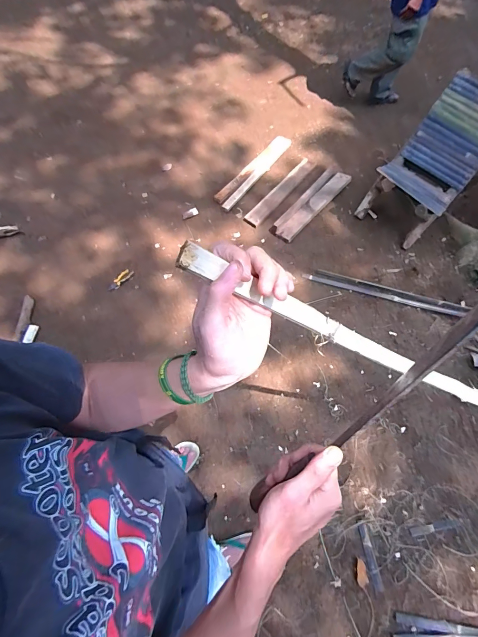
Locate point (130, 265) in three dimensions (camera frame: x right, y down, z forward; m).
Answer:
(-0.597, -0.301, 1.882)

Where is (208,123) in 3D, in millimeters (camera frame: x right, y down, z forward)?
(-224, -1466, 2470)

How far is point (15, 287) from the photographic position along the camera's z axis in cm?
172.3

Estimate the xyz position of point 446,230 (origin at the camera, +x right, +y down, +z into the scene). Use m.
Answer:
(1.331, -0.569, 2.098)

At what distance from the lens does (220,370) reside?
303mm

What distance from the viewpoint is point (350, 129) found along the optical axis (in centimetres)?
243.5

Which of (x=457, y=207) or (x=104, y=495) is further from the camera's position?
(x=457, y=207)

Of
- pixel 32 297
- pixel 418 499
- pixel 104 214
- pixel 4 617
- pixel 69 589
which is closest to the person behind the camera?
pixel 4 617

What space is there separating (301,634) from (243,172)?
2234 mm

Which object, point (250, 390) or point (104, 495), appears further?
point (250, 390)

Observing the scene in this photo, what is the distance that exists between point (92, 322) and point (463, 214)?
2372mm

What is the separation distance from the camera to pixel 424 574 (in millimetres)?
1263

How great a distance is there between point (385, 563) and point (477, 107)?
7.148 feet

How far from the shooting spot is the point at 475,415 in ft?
4.966

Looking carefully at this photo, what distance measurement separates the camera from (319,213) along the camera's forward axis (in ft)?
6.821

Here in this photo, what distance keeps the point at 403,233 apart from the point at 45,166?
2392 mm

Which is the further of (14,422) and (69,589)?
(14,422)

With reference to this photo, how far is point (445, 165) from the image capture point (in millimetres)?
1835

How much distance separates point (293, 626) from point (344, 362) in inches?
38.72

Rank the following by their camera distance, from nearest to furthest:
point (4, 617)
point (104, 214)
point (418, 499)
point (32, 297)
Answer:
point (4, 617) → point (418, 499) → point (32, 297) → point (104, 214)

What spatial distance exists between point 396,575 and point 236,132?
8.469ft

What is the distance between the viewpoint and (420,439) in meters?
1.477

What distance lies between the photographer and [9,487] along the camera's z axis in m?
0.256
